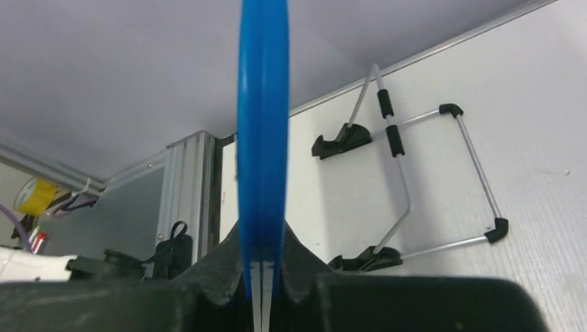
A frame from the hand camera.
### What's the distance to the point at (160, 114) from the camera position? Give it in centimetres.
58.1

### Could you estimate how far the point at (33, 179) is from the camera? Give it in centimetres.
83.6

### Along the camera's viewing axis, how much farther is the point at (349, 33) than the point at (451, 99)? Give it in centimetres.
6.3

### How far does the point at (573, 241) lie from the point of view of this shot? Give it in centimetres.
30.6

